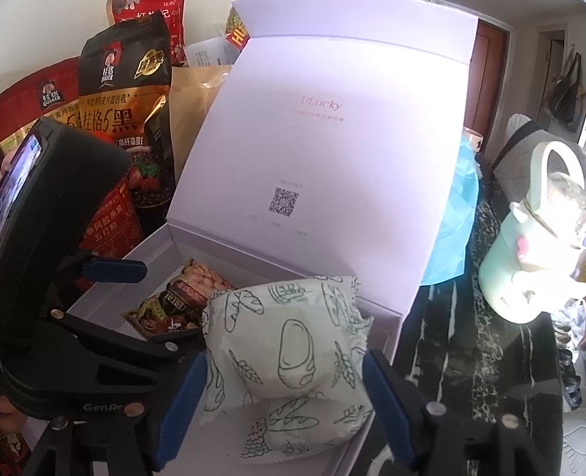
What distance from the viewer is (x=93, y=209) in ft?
0.229

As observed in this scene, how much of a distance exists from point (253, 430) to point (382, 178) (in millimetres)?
193

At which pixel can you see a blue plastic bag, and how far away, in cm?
(458,220), 20.6 cm

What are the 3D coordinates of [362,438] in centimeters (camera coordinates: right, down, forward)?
(3.7, 10.0, 11.0)

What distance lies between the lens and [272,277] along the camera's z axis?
0.216m

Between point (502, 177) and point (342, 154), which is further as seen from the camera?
point (502, 177)

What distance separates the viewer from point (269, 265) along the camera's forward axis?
0.690 feet

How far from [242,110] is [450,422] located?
0.261 meters

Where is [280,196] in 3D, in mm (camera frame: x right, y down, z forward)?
(-9, -32, 209)

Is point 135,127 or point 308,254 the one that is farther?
point 135,127

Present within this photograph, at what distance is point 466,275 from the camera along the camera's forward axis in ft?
0.946

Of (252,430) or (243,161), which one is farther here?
(243,161)

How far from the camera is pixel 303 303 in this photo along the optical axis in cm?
12.1

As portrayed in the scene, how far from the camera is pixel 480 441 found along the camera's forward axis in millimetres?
51

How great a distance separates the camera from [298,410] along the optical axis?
0.406ft

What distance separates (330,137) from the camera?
0.202 m

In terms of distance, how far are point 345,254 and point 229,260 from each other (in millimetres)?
99

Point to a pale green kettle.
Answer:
(544, 247)

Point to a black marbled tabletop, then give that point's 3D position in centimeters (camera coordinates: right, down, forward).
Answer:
(458, 373), at (14.9, 11.3, 19.2)

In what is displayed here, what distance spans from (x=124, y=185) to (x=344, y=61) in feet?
0.765
